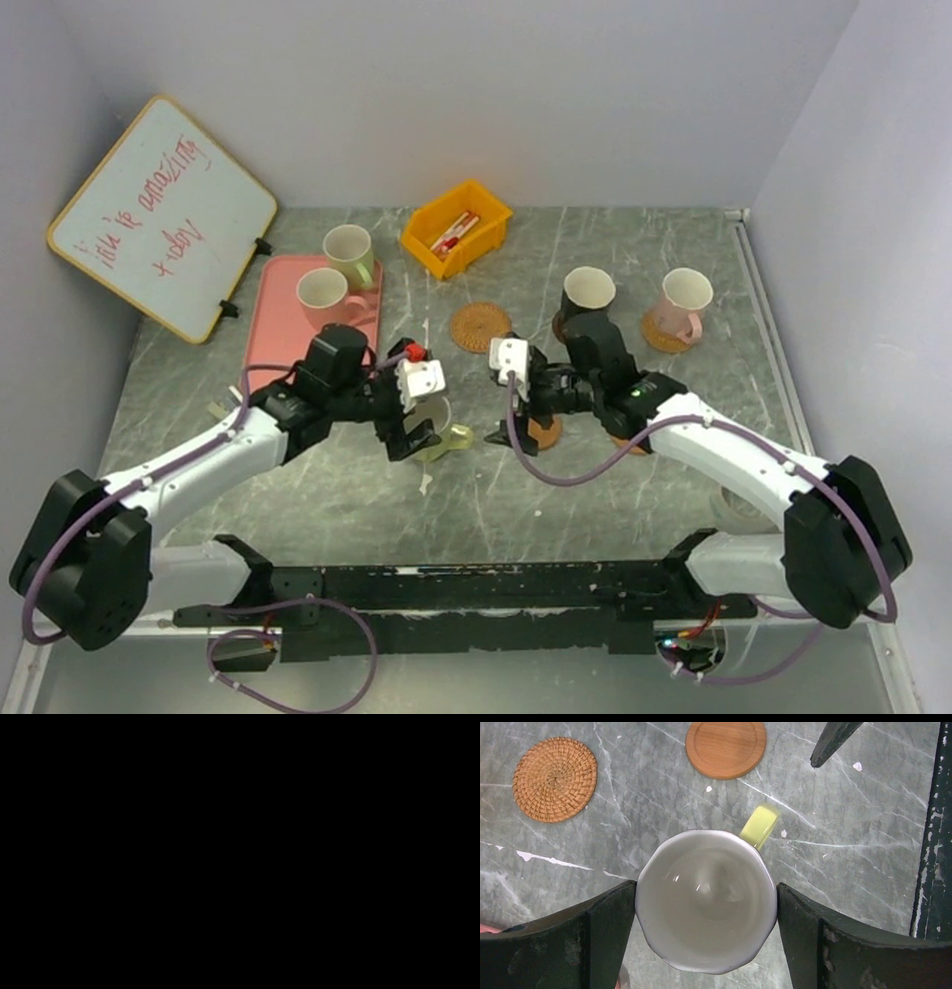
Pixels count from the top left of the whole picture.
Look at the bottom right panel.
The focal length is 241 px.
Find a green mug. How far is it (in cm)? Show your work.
Location: (705, 908)
Edges: (705, 830), (706, 972)
Span in the image = sqrt((706 - 705)^2 + (972 - 830)^2) = 142 px
True span ≈ 7.8 cm
Depth = focal length * true span / span in the image = 241 * 7.8 / 142 = 13.2 cm
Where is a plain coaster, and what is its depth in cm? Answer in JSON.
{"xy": [726, 749], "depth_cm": 26.4}
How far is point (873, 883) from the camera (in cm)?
23.5
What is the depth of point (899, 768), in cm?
24.7
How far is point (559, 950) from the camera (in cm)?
7.4
